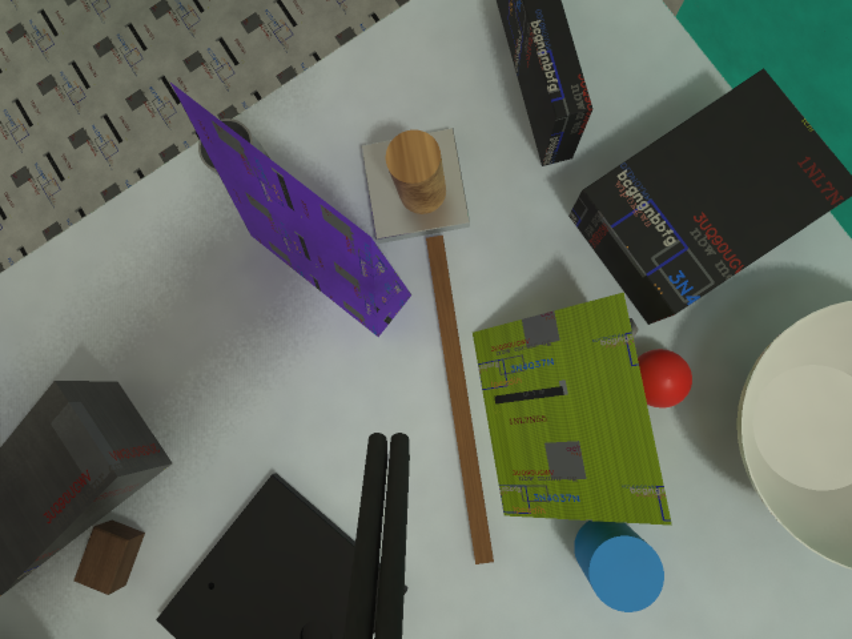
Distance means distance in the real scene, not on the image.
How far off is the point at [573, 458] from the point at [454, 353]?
Roughly 4.4 in.
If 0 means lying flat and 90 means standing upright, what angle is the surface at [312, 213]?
Roughly 77 degrees.
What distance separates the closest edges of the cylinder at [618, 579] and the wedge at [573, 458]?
Roughly 0.4 in.
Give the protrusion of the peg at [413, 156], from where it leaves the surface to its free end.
Roughly 2.7 in.
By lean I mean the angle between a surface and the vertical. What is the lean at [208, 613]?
Roughly 90 degrees.
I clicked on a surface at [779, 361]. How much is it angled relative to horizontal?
Roughly 57 degrees.
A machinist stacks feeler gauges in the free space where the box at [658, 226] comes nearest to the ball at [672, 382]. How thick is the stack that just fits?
Roughly 0.7 in.
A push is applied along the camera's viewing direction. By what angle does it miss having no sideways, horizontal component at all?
Roughly 8 degrees.
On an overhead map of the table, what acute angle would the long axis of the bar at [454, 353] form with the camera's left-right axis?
Roughly 82 degrees.
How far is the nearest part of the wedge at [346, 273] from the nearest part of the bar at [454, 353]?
Roughly 0.7 in.
